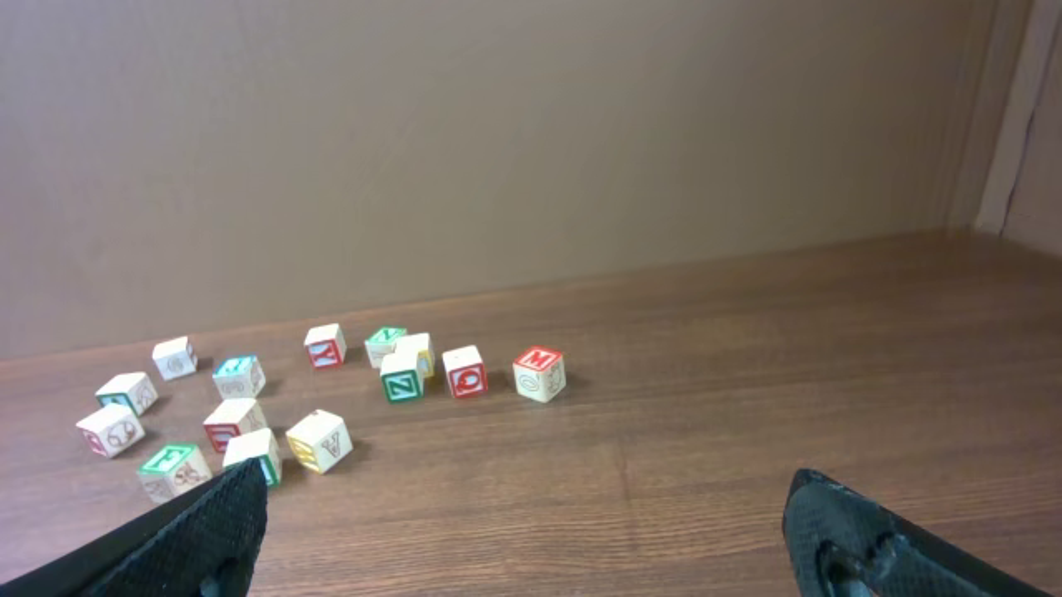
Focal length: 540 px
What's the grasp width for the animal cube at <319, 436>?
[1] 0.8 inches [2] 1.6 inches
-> [2]
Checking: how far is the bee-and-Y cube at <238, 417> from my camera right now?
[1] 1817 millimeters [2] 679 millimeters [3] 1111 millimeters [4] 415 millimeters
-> [4]
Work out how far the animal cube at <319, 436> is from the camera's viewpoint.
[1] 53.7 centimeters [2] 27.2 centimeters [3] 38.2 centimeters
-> [3]
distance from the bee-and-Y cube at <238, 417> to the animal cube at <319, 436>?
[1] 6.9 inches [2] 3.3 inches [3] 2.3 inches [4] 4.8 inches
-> [2]
